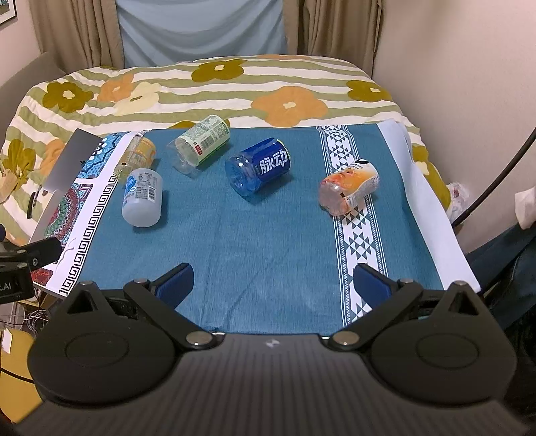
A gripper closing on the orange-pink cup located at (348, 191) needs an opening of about 5.3 centimeters.
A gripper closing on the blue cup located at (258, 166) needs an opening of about 6.0 centimeters.
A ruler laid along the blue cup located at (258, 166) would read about 10.2 centimeters.
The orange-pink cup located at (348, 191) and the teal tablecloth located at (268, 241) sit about 13.0 centimeters from each other.
